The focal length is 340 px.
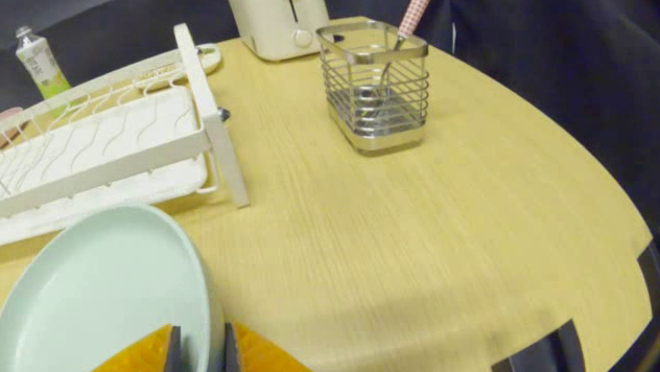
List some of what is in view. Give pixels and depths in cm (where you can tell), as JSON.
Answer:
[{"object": "wooden table", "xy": [419, 252], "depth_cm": 21.2}, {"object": "pale mint plate", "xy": [95, 304]}, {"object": "metal wire basket", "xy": [374, 87]}, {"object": "white toaster", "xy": [276, 9], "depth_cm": 42.1}, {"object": "small tube", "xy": [40, 64], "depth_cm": 36.6}, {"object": "spoon", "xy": [417, 3]}]

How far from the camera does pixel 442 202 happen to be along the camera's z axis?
0.810ft

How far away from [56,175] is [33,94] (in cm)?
56.3

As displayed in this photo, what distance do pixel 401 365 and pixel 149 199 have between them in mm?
221

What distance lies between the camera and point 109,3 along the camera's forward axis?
1.758 ft

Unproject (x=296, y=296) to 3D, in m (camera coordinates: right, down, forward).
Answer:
(-0.017, 0.074, 0.189)

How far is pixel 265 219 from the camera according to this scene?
0.241 metres

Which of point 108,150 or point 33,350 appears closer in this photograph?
point 33,350

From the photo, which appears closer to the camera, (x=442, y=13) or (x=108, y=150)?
(x=108, y=150)

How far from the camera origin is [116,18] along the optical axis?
1.859 ft

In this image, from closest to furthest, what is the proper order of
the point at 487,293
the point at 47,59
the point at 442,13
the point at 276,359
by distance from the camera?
1. the point at 276,359
2. the point at 487,293
3. the point at 47,59
4. the point at 442,13

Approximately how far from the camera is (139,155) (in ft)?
0.610

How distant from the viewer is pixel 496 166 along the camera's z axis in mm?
276

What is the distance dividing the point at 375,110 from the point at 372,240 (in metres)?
0.120

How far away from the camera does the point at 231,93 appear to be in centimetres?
42.9

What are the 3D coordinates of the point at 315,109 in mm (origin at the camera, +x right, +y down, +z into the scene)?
(-12, -98, 371)

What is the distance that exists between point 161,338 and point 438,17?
1.042 metres

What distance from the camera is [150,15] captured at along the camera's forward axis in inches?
23.51
